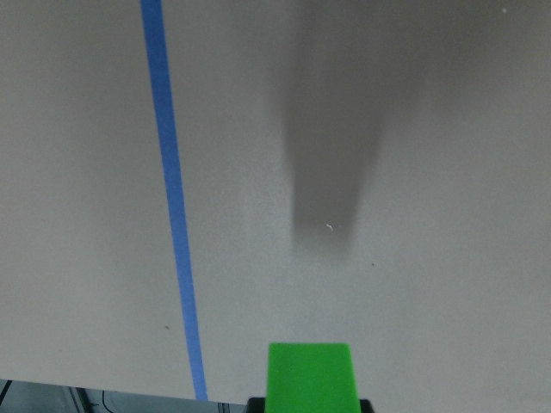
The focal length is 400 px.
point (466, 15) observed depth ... 0.172 metres
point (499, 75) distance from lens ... 0.183 metres
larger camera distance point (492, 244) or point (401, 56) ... point (492, 244)
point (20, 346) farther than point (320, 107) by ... 0.115 metres
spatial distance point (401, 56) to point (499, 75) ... 0.046 metres
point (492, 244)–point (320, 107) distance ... 0.128 metres
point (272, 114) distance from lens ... 0.202 metres
